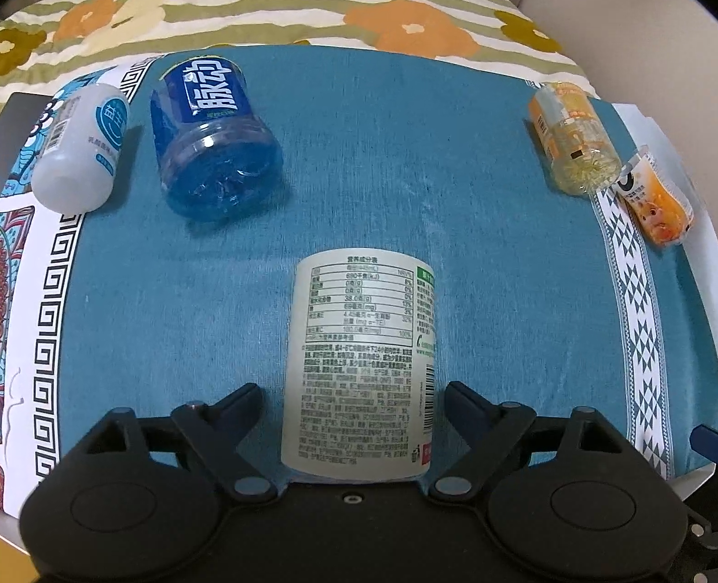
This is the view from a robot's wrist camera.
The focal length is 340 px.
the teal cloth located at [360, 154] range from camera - 8.4 in.
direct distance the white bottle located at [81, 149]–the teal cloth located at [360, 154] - 7.0 in.
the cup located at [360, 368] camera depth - 4.4 in.
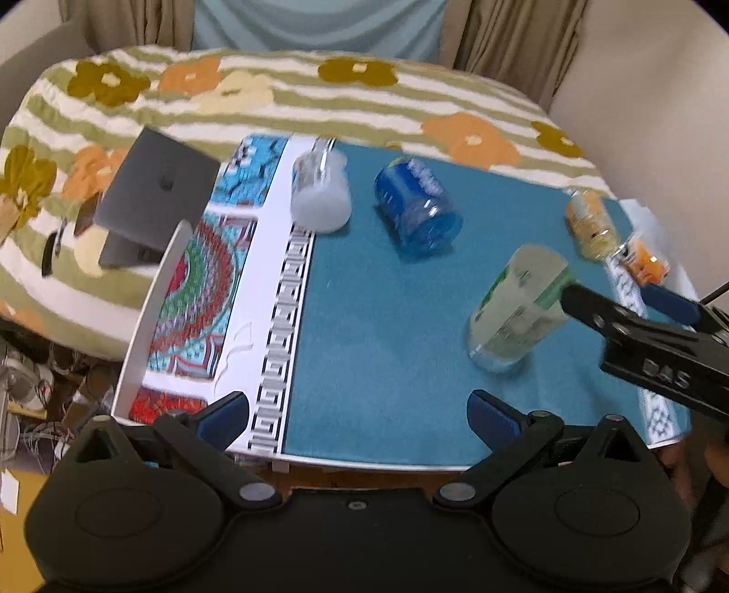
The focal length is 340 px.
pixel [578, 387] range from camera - 11.6 in.
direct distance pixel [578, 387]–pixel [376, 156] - 15.0 in.
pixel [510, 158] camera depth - 31.0 in.
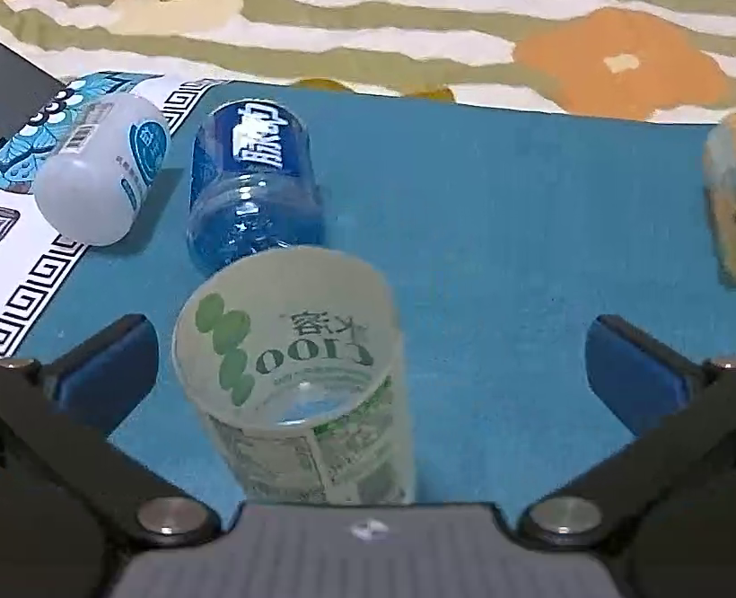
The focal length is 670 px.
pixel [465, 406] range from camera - 11.1 in.
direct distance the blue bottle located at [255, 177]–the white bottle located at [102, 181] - 3.7 in.
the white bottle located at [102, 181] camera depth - 12.8 in.
